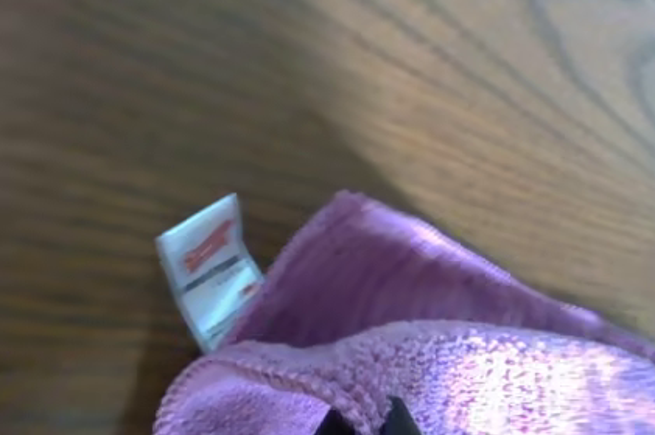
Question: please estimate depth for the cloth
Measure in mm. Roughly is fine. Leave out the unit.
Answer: 179

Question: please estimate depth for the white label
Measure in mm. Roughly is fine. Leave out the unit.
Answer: 130

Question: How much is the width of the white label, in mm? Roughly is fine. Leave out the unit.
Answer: 22

